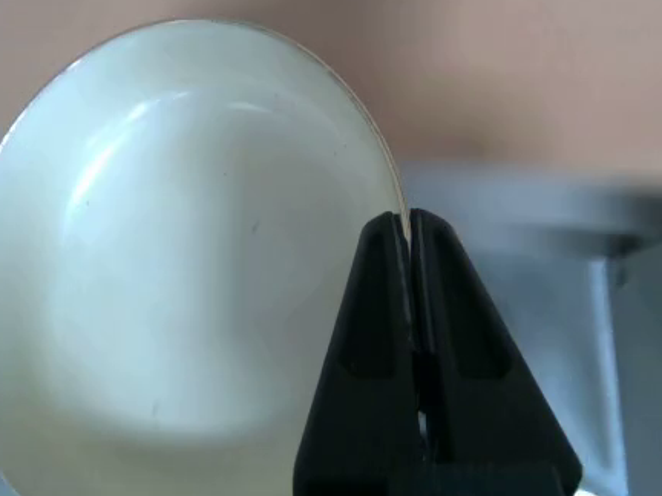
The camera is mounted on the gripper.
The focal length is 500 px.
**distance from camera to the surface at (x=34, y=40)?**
0.271 m from the camera.

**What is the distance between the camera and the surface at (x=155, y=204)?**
Estimated at 0.184 m.

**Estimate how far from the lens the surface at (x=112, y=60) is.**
About 0.167 m.

